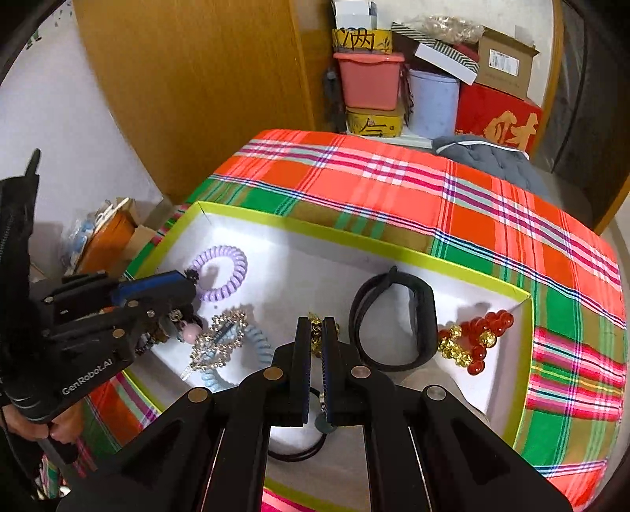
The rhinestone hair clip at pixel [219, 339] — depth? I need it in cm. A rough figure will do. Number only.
14
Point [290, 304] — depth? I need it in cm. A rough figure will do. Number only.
17
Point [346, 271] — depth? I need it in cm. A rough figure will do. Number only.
17
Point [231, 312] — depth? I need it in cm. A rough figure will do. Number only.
15
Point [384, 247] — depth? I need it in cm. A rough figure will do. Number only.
15
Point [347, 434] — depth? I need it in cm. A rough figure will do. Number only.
12
